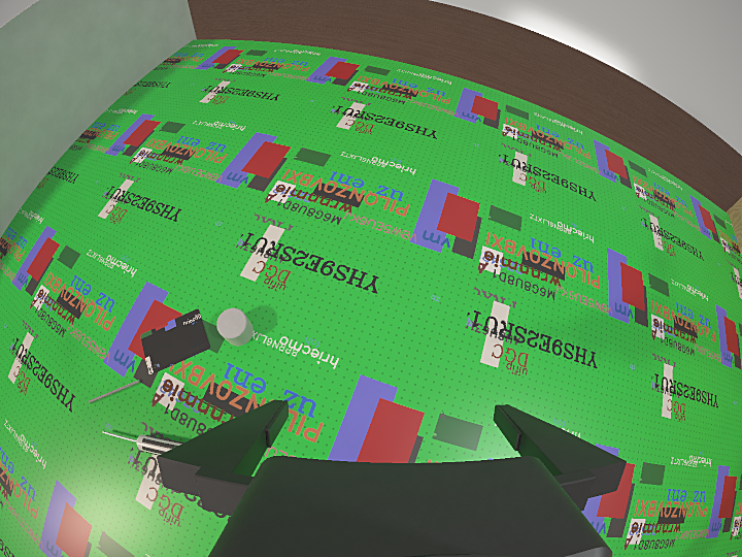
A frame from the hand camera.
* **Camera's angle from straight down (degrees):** 28°
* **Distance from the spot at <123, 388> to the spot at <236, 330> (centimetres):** 16.8 centimetres
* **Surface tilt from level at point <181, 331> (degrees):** 0°
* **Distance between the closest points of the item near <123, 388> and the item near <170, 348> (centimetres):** 1.6 centimetres
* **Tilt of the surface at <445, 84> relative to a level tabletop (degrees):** 0°
